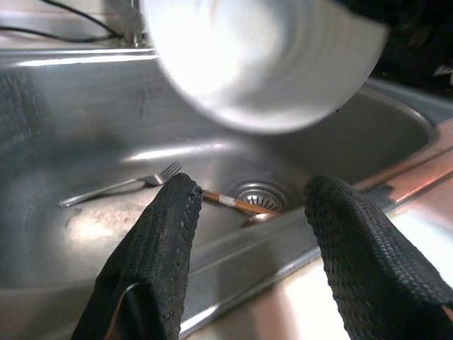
the drain at (263, 195) real-world length:
0.085 metres
the fork at (159, 178) depth value:
0.471 metres
